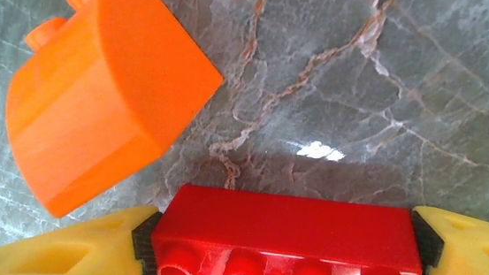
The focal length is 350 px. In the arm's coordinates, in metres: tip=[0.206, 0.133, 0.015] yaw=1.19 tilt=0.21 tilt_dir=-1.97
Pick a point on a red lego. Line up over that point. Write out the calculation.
Red lego: at (281, 235)
Spot straight below the gripper: (286, 221)
Gap right in the image ≈ 0.001 m
Gap up in the image ≈ 0.007 m, after correcting for the viewing angle (in raw pixels, the point is below the landing spot)
Image right, in the arm's axes = (cos(yaw), sin(yaw)) = (cos(1.19), sin(1.19)) = (0.372, 0.928)
Image up, in the arm's axes = (-sin(yaw), cos(yaw)) = (-0.928, 0.372)
Move = gap right × image right + gap up × image up = 0.001 × (0.372, 0.928) + 0.007 × (-0.928, 0.372) = (-0.006, 0.004) m
Goal = tip + move = (0.206, 0.133) + (-0.006, 0.004) = (0.200, 0.137) m
Length of the move = √((-0.006)² + 0.004²) = 0.007 m
Lined up already (within 0.02 m)? 0.007 < 0.02, so yes
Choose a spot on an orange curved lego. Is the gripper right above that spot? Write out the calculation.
Orange curved lego: at (104, 89)
Spot straight below the gripper: (286, 221)
Gap right in the image ≈ -0.025 m
Gap up in the image ≈ 0.049 m
Image right, in the arm's axes = (cos(yaw), sin(yaw)) = (cos(1.19), sin(1.19)) = (0.372, 0.928)
Image up, in the arm's axes = (-sin(yaw), cos(yaw)) = (-0.928, 0.372)
Move = gap right × image right + gap up × image up = -0.025 × (0.372, 0.928) + 0.049 × (-0.928, 0.372) = (-0.055, -0.005) m
Goal = tip + move = (0.206, 0.133) + (-0.055, -0.005) = (0.151, 0.128) m
Length of the move = √((-0.055)² + (-0.005)²) = 0.055 m
Lined up (within 0.02 m)? 0.055 ≥ 0.02, so no
